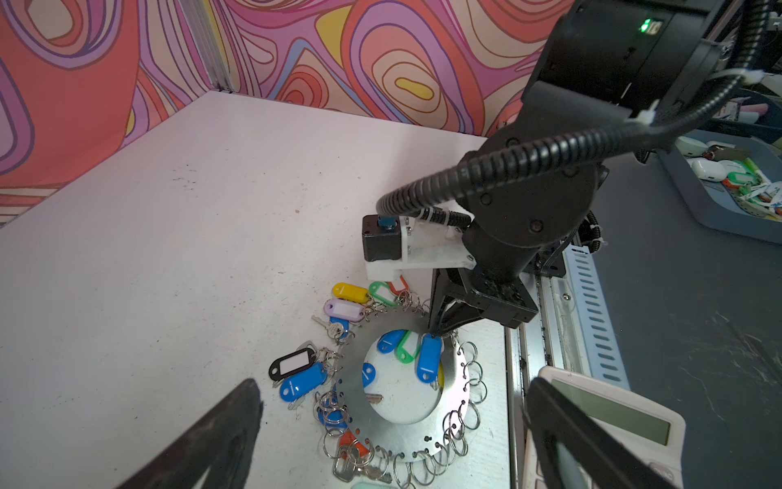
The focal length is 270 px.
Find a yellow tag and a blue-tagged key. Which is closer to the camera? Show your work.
Yellow tag: pixel (356, 294), depth ≈ 34.5 cm
Blue-tagged key: pixel (427, 365), depth ≈ 29.1 cm
Comparison: 29.1 < 34.5
Answer: blue-tagged key
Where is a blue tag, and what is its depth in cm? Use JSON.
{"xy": [308, 379], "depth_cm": 28.2}
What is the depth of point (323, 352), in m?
0.304
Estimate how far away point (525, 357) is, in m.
0.314
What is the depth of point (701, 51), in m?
0.102
